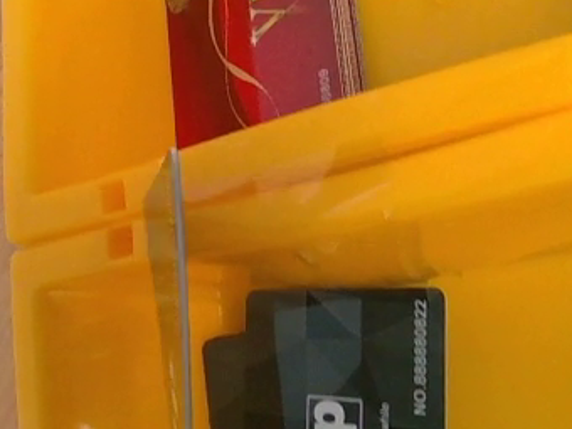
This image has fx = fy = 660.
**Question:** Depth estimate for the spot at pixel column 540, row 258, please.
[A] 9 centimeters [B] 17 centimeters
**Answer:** B

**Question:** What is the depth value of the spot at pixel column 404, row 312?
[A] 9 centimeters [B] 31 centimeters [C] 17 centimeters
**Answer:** C

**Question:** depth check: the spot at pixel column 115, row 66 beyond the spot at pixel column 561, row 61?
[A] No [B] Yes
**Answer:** B

